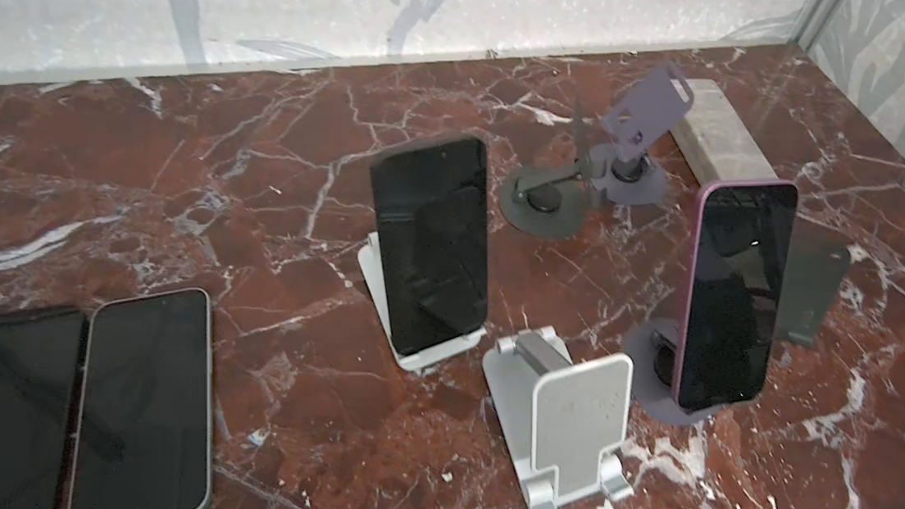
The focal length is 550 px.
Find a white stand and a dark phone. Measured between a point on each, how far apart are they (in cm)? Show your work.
White stand: at (561, 404), depth: about 31.8 cm
Dark phone: at (429, 182), depth: about 32.7 cm
Difference in the image plane: about 14.3 cm
Depth difference = 32.7 - 31.8 = 0.9 cm
Straight-line distance = sqrt(difference in the image plane^2 + depth difference^2) = sqrt(14.3^2 + 0.9^2) = 14.3 cm
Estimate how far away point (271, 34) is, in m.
0.58
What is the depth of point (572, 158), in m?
0.56
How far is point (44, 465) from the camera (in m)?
0.32
